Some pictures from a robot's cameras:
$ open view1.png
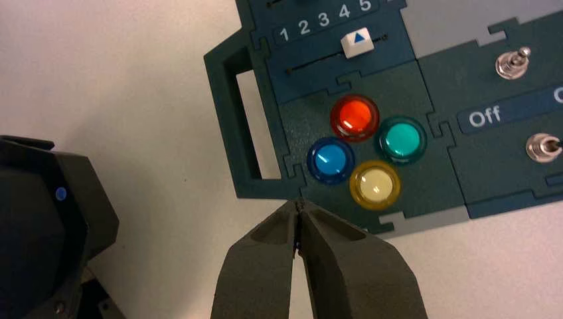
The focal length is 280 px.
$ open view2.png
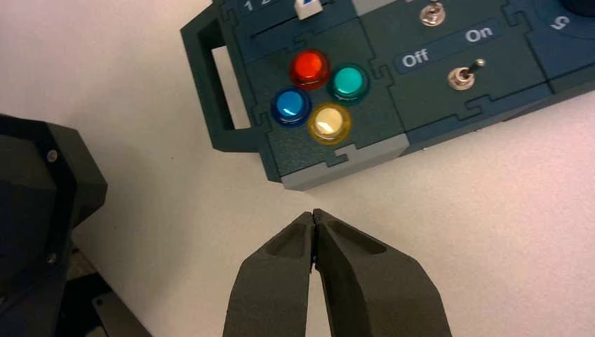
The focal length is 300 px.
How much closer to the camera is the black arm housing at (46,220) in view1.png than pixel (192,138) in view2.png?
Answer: 14.9 cm
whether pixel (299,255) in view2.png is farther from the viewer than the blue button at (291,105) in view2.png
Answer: no
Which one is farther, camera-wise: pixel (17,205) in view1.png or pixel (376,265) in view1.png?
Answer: pixel (17,205) in view1.png
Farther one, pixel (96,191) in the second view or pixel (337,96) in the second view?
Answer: pixel (96,191) in the second view
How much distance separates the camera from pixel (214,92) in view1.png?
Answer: approx. 21.6 cm
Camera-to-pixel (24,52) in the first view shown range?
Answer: approx. 38.2 cm
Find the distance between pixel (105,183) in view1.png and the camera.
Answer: approx. 33.8 cm
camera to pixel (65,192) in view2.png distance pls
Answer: approx. 24.4 cm
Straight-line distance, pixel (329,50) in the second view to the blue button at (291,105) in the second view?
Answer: approx. 5.4 cm
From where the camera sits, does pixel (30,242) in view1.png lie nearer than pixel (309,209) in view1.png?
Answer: no
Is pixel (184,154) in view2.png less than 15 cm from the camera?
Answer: no
